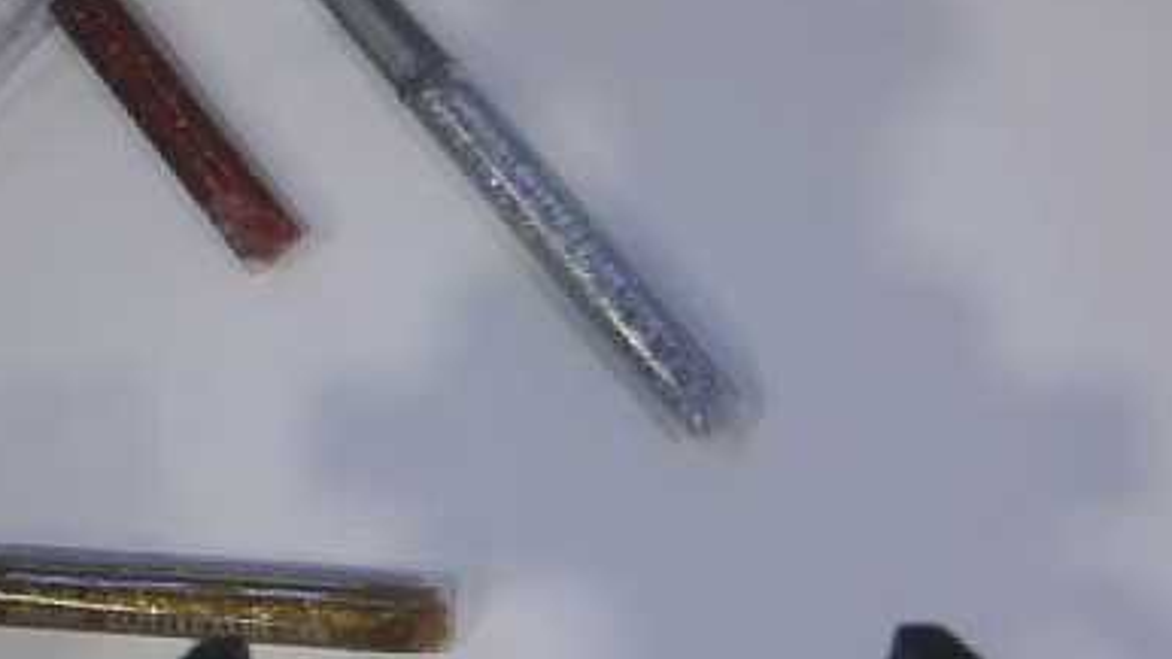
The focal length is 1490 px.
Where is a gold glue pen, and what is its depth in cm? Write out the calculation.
Location: (141, 599)
Endpoints: (132, 633), (138, 554)
Size in pixels = sqrt((138 - 132)^2 + (633 - 554)^2) = 79 px
True size: about 1.7 cm
Depth = focal length * true size / size in pixels = 1490 * 1.7 / 79 = 32.1 cm
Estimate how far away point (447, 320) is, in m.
0.315
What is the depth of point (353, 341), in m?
0.316
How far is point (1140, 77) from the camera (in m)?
0.309
